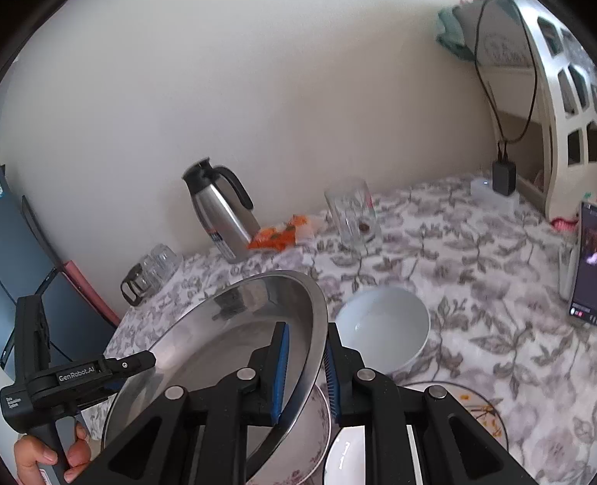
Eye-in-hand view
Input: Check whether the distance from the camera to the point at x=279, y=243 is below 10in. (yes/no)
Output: No
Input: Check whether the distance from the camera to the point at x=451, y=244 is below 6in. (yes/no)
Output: No
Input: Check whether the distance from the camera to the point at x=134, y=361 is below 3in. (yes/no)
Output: No
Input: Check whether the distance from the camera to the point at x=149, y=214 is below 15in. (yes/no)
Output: No
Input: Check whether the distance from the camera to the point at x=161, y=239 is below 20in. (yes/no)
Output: No
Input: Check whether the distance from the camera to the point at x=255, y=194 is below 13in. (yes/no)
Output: No
